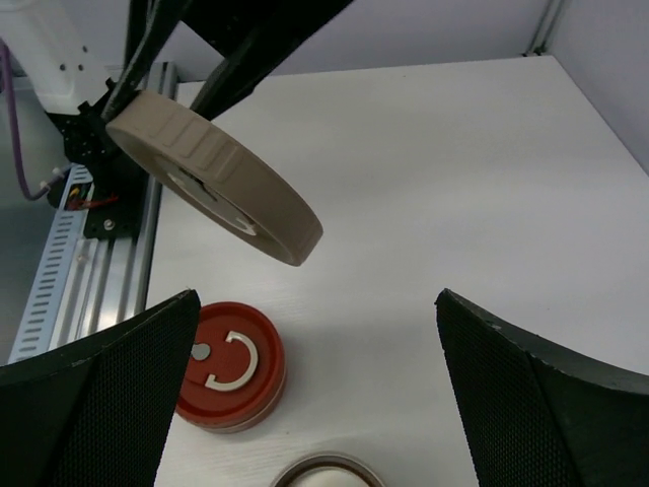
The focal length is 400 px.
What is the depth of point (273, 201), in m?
0.16
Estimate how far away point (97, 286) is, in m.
0.47
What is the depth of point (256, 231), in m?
0.19
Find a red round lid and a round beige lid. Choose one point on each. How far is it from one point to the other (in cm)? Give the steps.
Red round lid: pixel (233, 385), depth ≈ 35.1 cm
Round beige lid: pixel (178, 146), depth ≈ 14.8 cm
Difference across the image ≈ 16.2 cm
Depth difference = 35.1 − 14.8 = 20.3 cm
Straight-line distance = √(difference across the image² + depth difference²) = √(16.2² + 20.3²) = 26.0 cm
